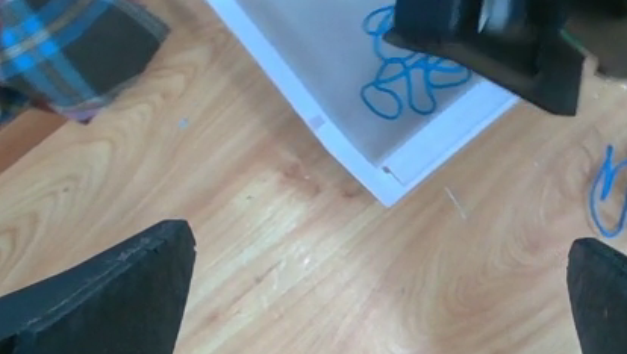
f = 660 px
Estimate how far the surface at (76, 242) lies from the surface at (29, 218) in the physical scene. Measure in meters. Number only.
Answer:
0.034
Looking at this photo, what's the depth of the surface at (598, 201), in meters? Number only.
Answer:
0.377
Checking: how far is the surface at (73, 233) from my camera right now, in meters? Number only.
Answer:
0.430
